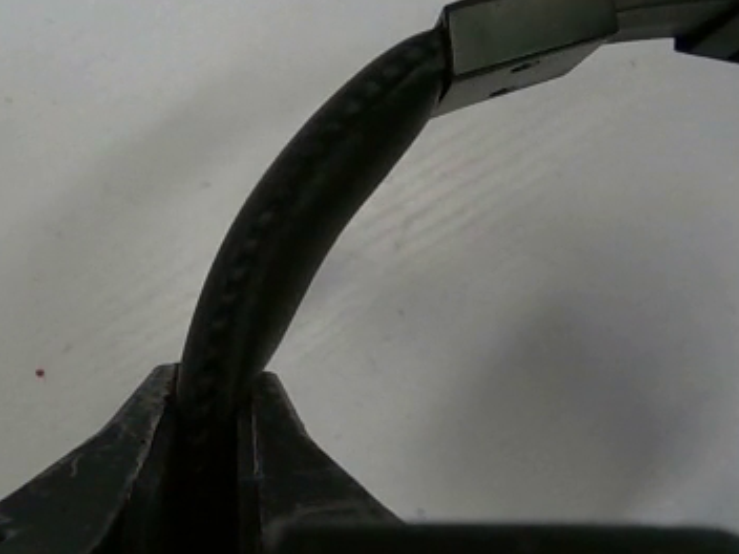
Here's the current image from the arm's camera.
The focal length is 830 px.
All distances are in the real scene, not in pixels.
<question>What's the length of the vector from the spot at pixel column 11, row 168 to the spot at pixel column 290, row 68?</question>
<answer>90 mm</answer>
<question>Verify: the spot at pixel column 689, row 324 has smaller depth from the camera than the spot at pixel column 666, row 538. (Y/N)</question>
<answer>N</answer>
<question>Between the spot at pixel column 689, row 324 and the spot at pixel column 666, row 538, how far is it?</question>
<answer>239 mm</answer>
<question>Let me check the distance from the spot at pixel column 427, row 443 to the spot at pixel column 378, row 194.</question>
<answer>75 mm</answer>
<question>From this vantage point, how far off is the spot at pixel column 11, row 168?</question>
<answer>233 mm</answer>
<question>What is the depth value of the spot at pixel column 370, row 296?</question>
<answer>247 mm</answer>
